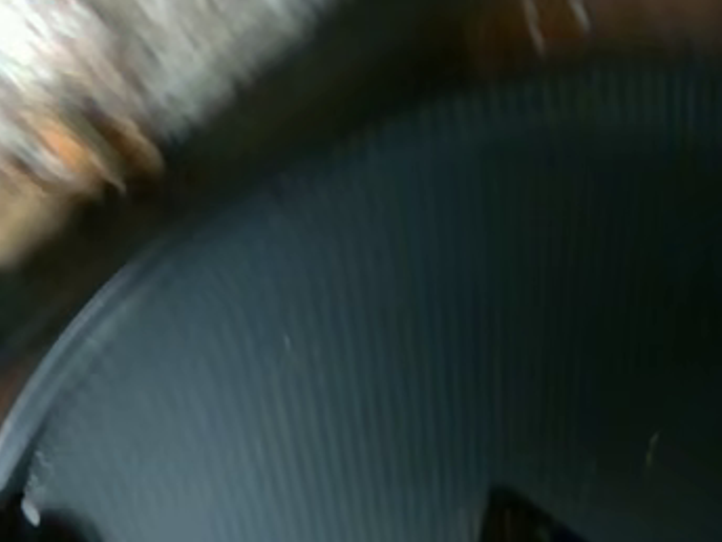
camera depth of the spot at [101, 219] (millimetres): 148
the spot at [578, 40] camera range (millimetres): 185
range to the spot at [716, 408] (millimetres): 268
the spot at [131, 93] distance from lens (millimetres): 145
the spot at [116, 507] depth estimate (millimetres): 204
